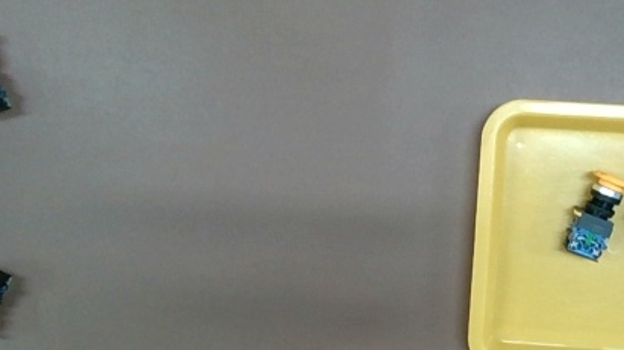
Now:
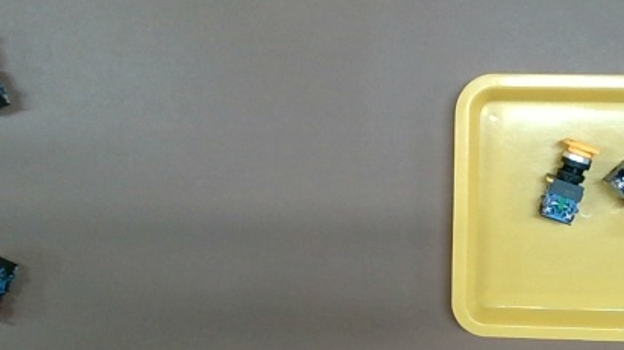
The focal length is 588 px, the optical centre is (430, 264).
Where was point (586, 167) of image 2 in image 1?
[617, 202]
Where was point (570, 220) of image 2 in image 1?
[597, 256]
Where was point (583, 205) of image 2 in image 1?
[612, 241]
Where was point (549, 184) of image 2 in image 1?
[576, 217]
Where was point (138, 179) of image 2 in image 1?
[142, 192]
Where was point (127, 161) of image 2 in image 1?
[132, 173]
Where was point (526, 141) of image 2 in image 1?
[553, 171]
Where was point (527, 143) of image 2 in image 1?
[555, 172]
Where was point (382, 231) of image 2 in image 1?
[397, 258]
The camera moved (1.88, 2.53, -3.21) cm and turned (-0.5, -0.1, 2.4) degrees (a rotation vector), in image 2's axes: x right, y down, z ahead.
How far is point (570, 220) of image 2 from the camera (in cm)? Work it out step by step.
Same point in image 1: (597, 256)
Lens distortion: small
Without the rotation = (597, 256) rotated by (0.5, 0.1, -2.4) degrees = (598, 244)
Shift in x = 598 - 570 = 28 px
Pixels from centre = 598 - 430 = 168 px
Depth = (focal length · move right - pixels from centre · move ahead) / shift = (588 · 1.88 - 168 · (-3.21)) / 28 = (1105.44 - (-539.28)) / 28 = 1644.72 / 28 = 58.7 cm
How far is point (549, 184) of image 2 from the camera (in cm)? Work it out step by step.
Same point in image 1: (576, 217)
Lens distortion: small
Without the rotation = (576, 217) rotated by (0.5, 0.1, -2.4) degrees = (575, 206)
Shift in x = 575 - 549 = 26 px
Pixels from centre = 575 - 430 = 145 px
Depth = (focal length · move right - pixels from centre · move ahead) / shift = (588 · 1.88 - 145 · (-3.21)) / 26 = (1105.44 - (-465.45)) / 26 = 1570.89 / 26 = 60.4 cm
